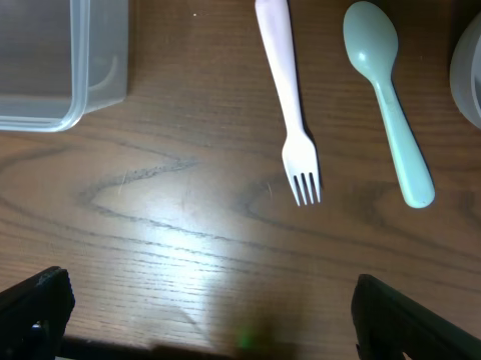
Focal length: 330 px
> Describe the move, relative to the hand, that would put the fingertips at the pale green spoon located at x=369, y=30. Measure in inches. Return JSON. Count right and down and forward as positive.
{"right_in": 4, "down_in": -3, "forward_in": 7}
